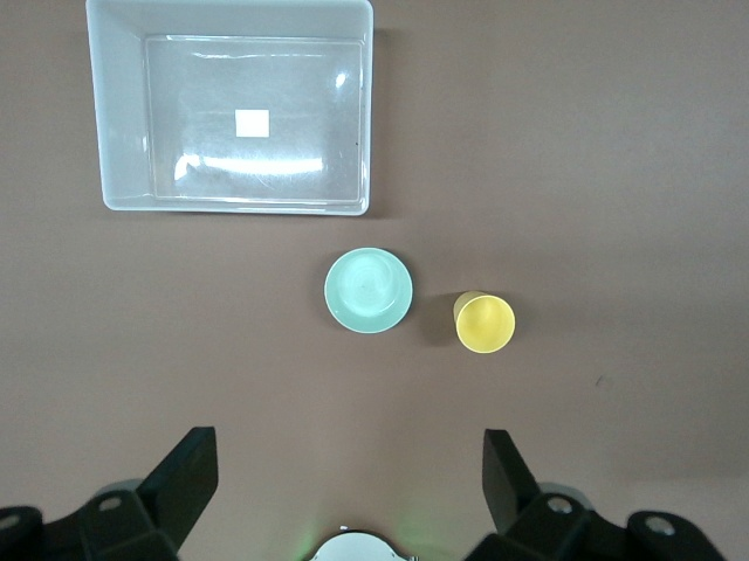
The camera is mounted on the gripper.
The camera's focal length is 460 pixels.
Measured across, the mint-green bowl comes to 12.2 cm.
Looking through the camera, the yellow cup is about 64.1 cm away.
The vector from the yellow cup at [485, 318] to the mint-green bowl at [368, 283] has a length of 17.4 cm.
